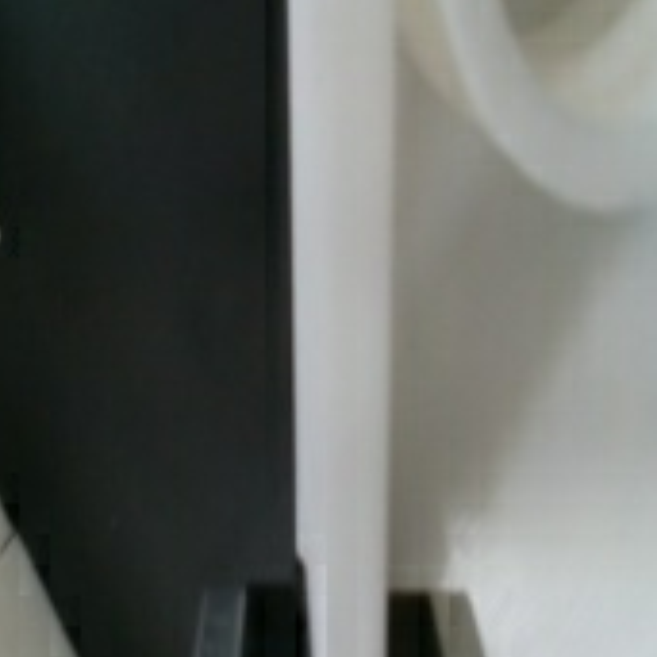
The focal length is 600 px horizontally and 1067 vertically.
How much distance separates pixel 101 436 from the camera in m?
0.15

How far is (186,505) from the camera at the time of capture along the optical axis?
0.510ft

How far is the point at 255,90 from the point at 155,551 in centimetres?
7.3

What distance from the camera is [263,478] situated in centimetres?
15.2

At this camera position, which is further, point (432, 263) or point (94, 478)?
point (94, 478)

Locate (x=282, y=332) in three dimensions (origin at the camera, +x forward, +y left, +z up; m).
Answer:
(0.144, 0.011, -0.001)

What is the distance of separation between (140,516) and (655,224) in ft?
0.42

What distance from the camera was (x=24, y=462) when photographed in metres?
0.16

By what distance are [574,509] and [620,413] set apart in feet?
0.05

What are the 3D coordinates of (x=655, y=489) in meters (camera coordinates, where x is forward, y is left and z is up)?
(0.140, -0.073, -0.020)

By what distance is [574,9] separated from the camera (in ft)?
0.41

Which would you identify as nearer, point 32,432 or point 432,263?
point 432,263

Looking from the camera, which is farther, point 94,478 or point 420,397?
point 94,478

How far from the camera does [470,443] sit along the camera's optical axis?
138 mm

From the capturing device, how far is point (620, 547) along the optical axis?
14.2 cm

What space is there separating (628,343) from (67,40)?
5.14 inches

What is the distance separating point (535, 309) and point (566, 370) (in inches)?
0.42

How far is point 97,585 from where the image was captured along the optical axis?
0.16 metres

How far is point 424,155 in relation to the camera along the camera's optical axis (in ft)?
0.42

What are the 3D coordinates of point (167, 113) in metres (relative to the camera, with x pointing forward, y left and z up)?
(0.138, 0.037, 0.028)
